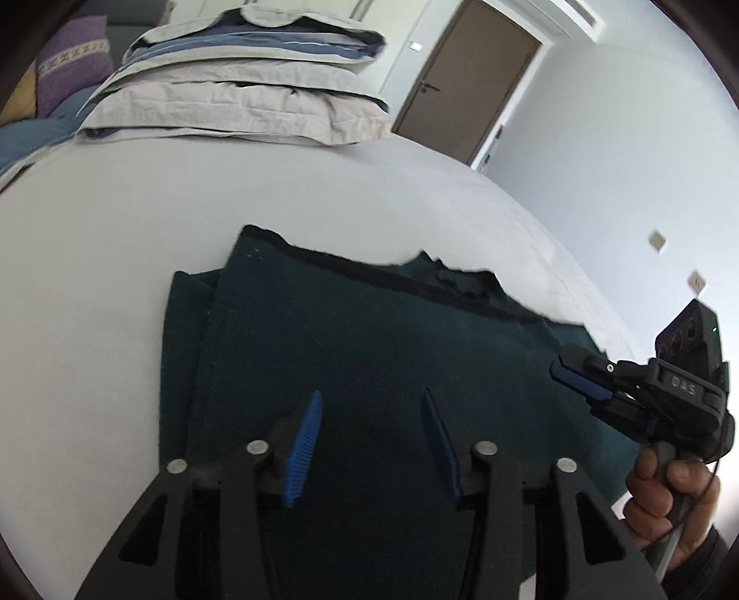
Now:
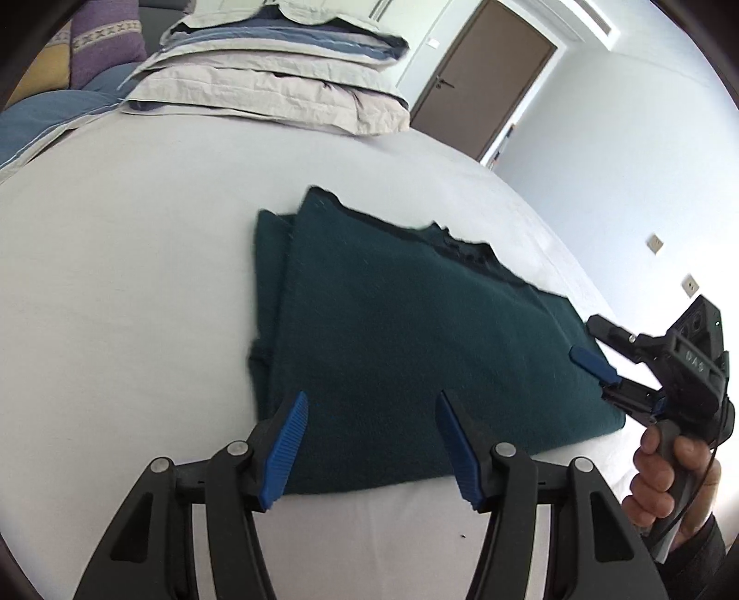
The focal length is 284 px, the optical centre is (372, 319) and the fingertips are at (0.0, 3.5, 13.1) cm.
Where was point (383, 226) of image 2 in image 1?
[350, 268]
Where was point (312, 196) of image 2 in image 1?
[244, 242]
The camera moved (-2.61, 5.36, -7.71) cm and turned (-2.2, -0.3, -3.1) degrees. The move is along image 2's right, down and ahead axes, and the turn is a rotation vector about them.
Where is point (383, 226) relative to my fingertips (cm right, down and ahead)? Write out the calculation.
Match in image 1: (350, 268)
Lens distortion: too large to triangulate
Depth by eye ≈ 30.2 cm
Right of the camera ≈ 1.3 cm
Down from the camera ≈ -10.3 cm
From the fingertips = (right, down, depth) − fingertips = (1.3, -10.3, 30.2) − (0.0, 3.5, 13.1) = (1.3, -13.8, 17.1) cm
Would the fingertips close on that exact spot? no
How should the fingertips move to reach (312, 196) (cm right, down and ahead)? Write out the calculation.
Match in image 1: (244, 242)
Lens distortion: large, but it has little effect on this depth
Corrected for the turn = (244, 242) rotated by (2.2, 0.3, 3.1) degrees = (249, 223)
Shift in x = 249 − 312 = -63 px
Pixels from centre = 249 − 372 = -123 px
Depth = (focal length × move right − pixels from centre × move ahead) / shift = (284 × (-2.61) − (-123) × (-7.71)) / (-63) = (-741.24 − 948.33) / (-63) = -1689.57 / (-63) = 26.8 cm
Right of the camera ≈ -6.1 cm
Down from the camera ≈ -12.7 cm
From the fingertips = (right, down, depth) − fingertips = (-6.1, -12.7, 26.8) − (0.0, 3.5, 13.1) = (-6.1, -16.2, 13.7) cm
Would the fingertips close on that exact spot? no
